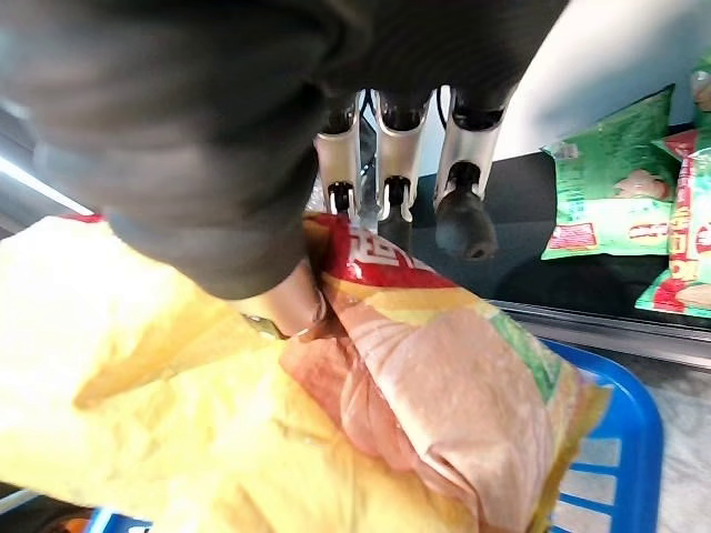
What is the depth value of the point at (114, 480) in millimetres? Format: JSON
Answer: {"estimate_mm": 103}
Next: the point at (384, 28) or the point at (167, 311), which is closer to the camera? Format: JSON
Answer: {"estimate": "point at (384, 28)"}
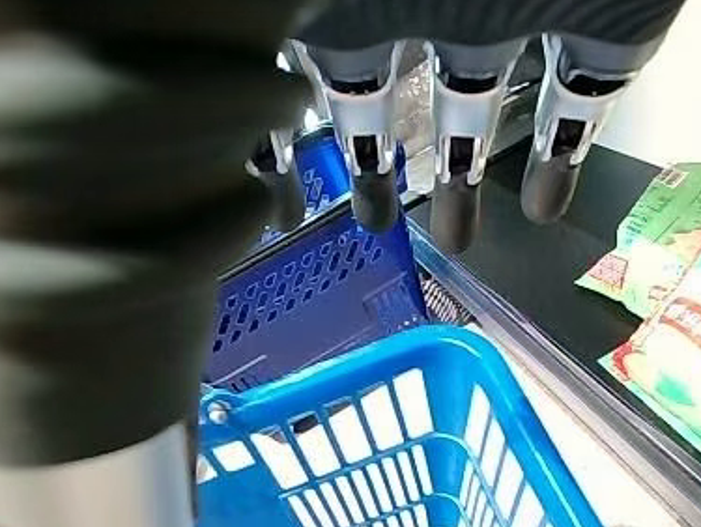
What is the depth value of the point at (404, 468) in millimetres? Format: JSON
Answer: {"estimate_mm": 327}
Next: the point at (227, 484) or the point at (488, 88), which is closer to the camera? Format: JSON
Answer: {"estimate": "point at (488, 88)"}
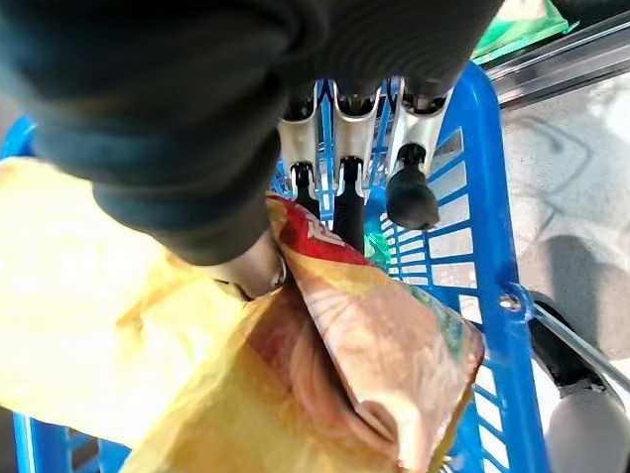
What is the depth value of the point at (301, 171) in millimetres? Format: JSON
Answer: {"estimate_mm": 148}
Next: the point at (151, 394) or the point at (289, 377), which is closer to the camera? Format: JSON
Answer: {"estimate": "point at (289, 377)"}
